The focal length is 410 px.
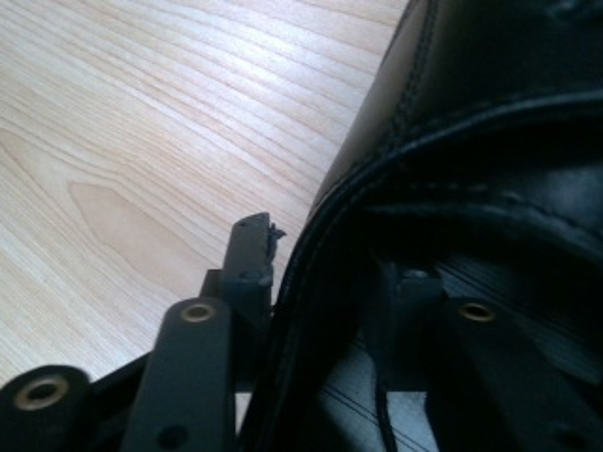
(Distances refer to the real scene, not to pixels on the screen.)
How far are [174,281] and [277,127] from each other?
0.251ft

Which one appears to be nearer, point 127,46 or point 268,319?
point 268,319

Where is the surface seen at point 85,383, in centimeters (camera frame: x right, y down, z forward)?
(-3.2, 2.3, 5.8)

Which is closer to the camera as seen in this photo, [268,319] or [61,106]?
[268,319]

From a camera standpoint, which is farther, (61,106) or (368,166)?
(61,106)

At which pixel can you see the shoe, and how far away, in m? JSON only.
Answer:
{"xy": [543, 189], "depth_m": 0.055}

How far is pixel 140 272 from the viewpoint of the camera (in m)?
0.173

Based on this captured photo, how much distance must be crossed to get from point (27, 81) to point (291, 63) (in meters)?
0.140

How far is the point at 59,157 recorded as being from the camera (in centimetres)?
19.0

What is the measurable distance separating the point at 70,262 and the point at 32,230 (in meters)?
0.028

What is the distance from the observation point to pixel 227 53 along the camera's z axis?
0.173 meters

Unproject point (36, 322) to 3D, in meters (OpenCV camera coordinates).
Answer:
(-0.123, 0.045, 0.183)

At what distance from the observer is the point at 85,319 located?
0.177 m

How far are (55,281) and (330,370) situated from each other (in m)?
0.133

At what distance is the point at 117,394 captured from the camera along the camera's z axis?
6.5 centimetres

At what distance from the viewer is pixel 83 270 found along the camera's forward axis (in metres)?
0.180

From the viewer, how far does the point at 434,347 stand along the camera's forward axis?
0.073m

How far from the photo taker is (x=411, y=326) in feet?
0.257
